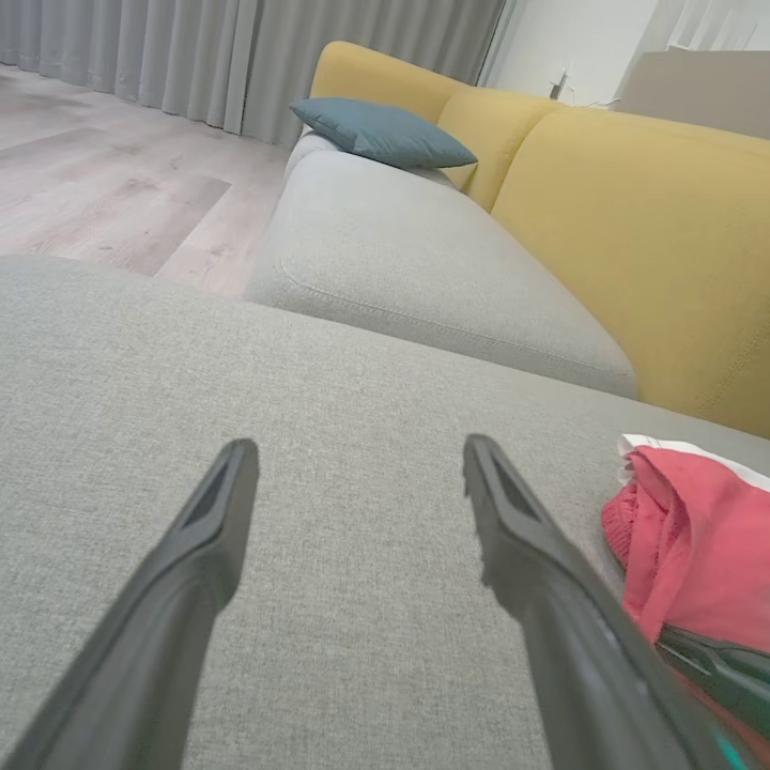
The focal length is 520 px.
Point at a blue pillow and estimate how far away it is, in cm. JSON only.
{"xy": [378, 129], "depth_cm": 160.1}
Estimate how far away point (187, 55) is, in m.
3.199
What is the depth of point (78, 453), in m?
0.248
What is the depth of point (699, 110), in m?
1.276
